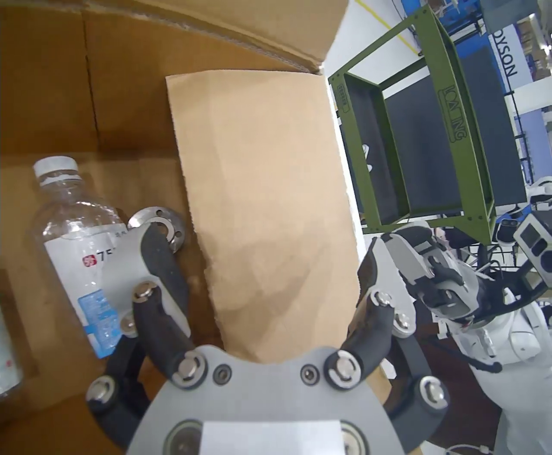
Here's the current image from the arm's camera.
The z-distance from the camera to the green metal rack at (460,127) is 55.2 centimetres.
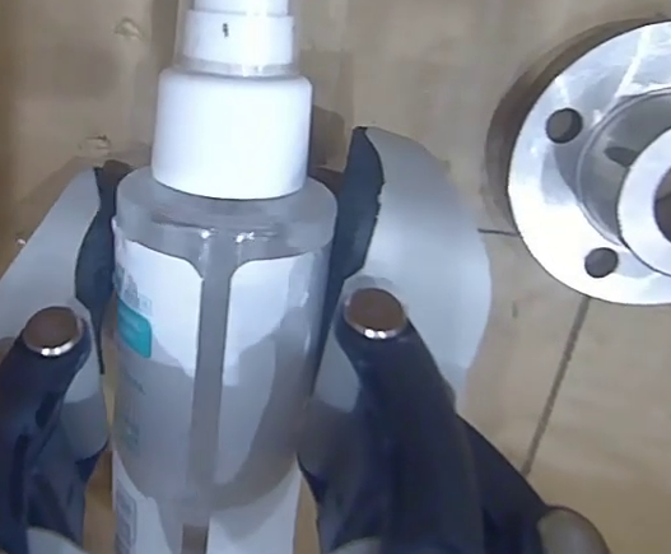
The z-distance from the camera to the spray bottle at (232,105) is 9.1 centimetres.
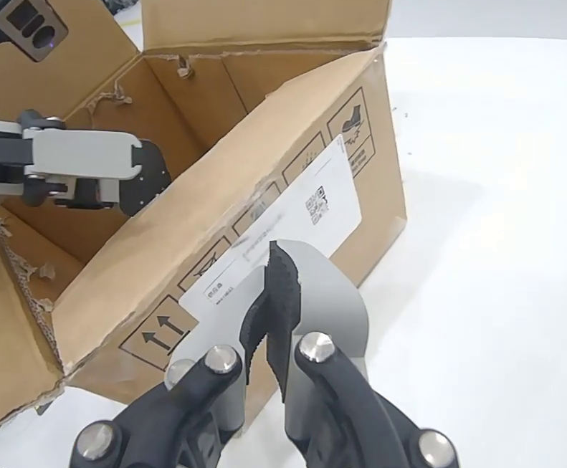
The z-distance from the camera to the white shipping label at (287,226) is 19.3 centimetres.
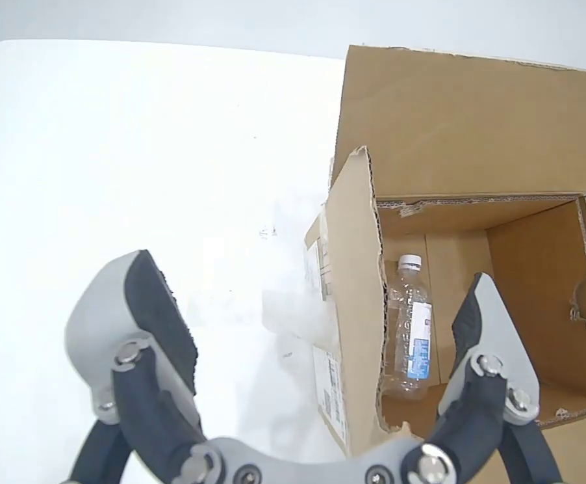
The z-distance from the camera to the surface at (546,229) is 36.3 centimetres.
